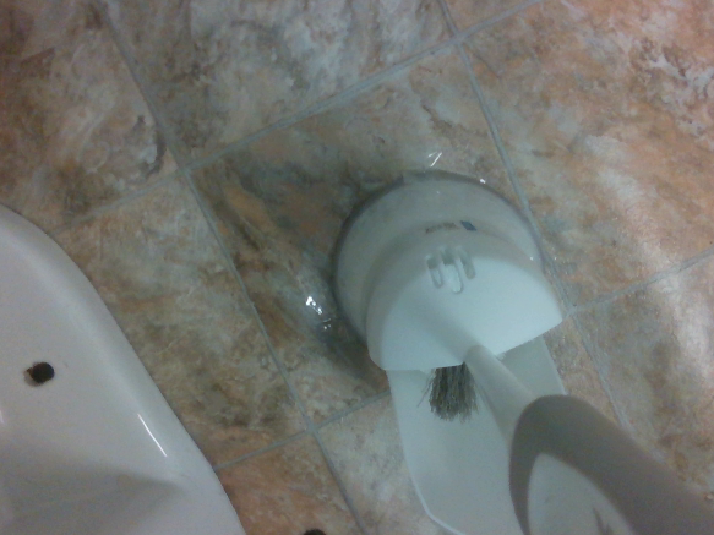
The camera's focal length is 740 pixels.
Prompt: Check the photo: how much farther is the point at (265, 350) than the holder near (440, 279)?
A: 7.2 inches B: 1.9 inches C: 3.7 inches D: 14.1 inches
Response: A: 7.2 inches

Prompt: i need the depth for the point at (343, 382)
A: 40.9 inches B: 81.6 inches C: 20.5 inches D: 163.1 inches
Response: C: 20.5 inches

Prompt: Find the distance between the point at (294, 307) and the holder near (440, 279).
A: 4.8 inches B: 7.7 inches
Response: B: 7.7 inches

Prompt: Estimate the camera's range to the point at (39, 370).
A: 52.9 inches B: 19.6 inches C: 32.2 inches D: 86.9 inches
Response: B: 19.6 inches

Prompt: Find the distance between the point at (12, 36) and the camera.
A: 18.7 inches B: 39.3 inches
Response: A: 18.7 inches

Prompt: What's the distance from my viewpoint to the point at (233, 194)?
A: 11.4 inches B: 19.5 inches
Response: B: 19.5 inches

